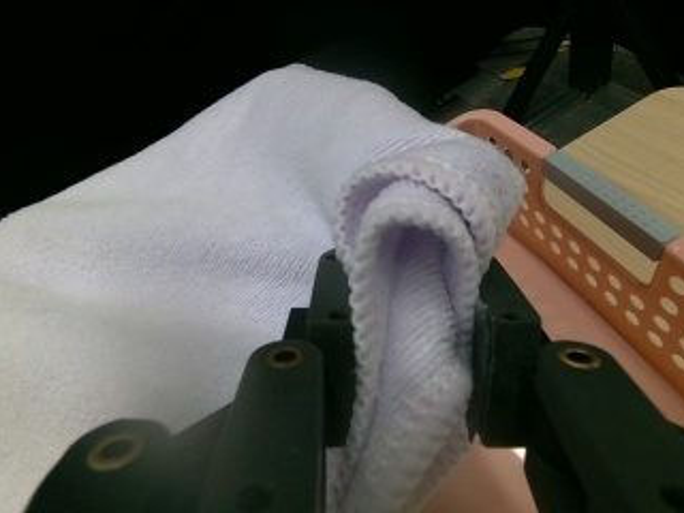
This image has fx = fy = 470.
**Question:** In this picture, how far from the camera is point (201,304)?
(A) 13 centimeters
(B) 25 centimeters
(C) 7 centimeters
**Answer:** (A) 13 centimeters

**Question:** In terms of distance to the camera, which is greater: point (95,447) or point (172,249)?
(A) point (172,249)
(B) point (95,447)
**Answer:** (A) point (172,249)

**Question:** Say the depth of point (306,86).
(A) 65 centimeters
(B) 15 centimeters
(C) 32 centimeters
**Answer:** (B) 15 centimeters

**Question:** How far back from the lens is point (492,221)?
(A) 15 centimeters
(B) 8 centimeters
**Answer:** (B) 8 centimeters

